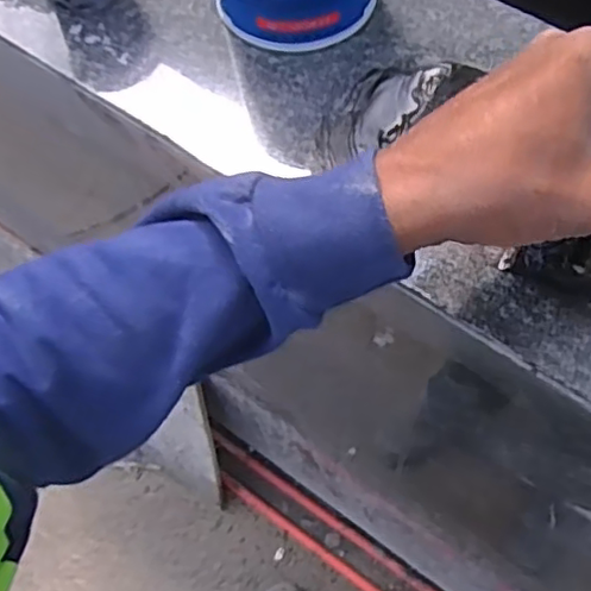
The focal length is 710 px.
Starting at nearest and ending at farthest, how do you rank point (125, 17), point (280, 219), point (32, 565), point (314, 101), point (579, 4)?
point (280, 219) < point (314, 101) < point (125, 17) < point (32, 565) < point (579, 4)

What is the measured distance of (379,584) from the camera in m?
1.390

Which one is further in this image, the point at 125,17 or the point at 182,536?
the point at 182,536

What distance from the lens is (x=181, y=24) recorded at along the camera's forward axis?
1.487 feet

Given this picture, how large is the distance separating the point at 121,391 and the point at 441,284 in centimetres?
15.9

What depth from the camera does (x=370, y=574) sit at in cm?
140.8

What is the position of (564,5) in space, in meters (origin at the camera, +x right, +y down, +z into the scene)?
(0.726, -0.785, 1.793)

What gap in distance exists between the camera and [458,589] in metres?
1.112

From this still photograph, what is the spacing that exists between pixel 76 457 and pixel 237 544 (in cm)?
119.3

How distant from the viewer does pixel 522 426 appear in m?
1.388

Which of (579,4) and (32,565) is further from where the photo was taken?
(579,4)

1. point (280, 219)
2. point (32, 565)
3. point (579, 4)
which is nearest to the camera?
point (280, 219)

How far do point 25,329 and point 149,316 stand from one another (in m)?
0.050

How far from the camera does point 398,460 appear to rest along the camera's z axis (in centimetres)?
147.3

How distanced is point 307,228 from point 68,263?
4.36 inches

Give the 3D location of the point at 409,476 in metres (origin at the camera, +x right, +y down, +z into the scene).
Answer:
(0.240, 0.373, 1.469)

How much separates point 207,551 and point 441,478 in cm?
48.9

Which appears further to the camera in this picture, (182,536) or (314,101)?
(182,536)

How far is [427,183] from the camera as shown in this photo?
250 millimetres

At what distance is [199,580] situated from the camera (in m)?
1.455

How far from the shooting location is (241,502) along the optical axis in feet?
4.848

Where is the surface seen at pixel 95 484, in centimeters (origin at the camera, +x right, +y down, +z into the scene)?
(-38.7, 37.1, 148.7)

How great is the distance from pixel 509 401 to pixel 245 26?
1.148 meters
